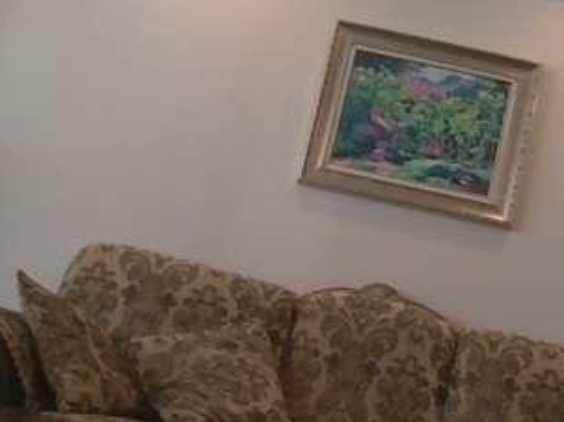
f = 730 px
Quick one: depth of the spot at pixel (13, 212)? 266 cm
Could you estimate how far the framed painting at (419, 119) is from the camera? 263 cm
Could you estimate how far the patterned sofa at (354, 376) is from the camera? 214 cm
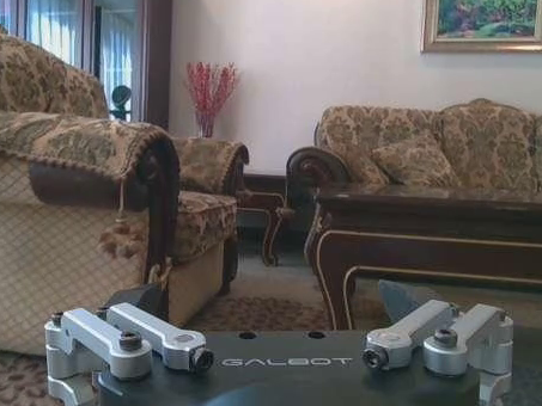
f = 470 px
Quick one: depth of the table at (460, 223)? 120 cm
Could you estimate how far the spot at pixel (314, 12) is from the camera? 317 cm
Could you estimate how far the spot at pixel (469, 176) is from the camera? 277 cm
